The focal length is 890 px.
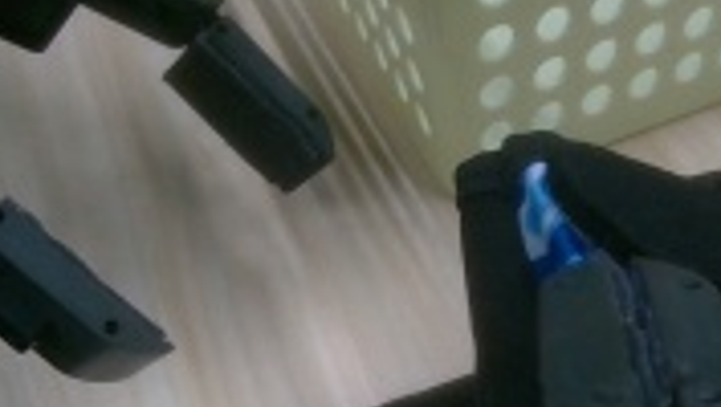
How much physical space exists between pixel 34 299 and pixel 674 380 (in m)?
0.13

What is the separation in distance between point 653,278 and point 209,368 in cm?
15.3

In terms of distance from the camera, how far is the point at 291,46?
0.979 ft

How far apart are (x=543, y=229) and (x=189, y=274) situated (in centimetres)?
15.7

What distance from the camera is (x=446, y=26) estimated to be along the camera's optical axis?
197 millimetres

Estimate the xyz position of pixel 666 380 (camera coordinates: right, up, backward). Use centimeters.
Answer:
(2.7, -1.6, -7.5)

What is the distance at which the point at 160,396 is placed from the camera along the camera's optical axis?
0.22 m

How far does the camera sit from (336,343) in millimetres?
222

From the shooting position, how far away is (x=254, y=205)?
0.839ft

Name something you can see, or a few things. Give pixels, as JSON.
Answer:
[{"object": "glove", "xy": [678, 213]}]

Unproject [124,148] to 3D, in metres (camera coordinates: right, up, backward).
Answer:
(-0.066, 0.015, -0.278)

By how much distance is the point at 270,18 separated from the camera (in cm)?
31.0

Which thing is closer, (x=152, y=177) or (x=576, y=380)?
(x=576, y=380)

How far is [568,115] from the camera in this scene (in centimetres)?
23.4

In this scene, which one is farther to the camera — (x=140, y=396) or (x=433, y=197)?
(x=433, y=197)

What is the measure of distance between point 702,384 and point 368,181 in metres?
0.19

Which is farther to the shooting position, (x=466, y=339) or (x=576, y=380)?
(x=466, y=339)

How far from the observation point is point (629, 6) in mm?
211
